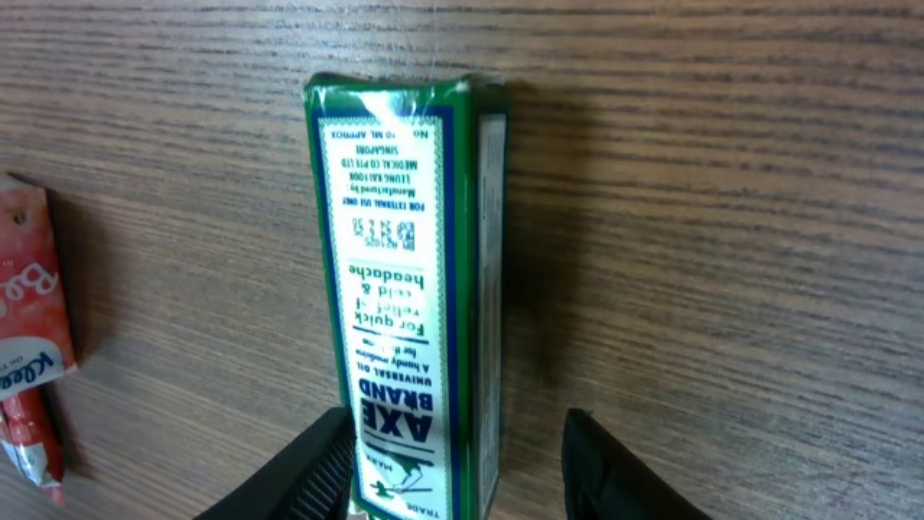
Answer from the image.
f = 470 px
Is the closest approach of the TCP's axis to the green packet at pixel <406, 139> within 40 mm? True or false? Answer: False
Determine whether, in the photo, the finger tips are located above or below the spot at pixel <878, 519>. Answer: Above
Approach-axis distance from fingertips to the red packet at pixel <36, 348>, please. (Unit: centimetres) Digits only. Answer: 6.1
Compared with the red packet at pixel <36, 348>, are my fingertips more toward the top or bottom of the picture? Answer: Bottom
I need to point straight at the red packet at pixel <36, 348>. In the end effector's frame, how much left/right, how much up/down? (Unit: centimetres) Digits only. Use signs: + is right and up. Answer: (-14.6, -2.4)
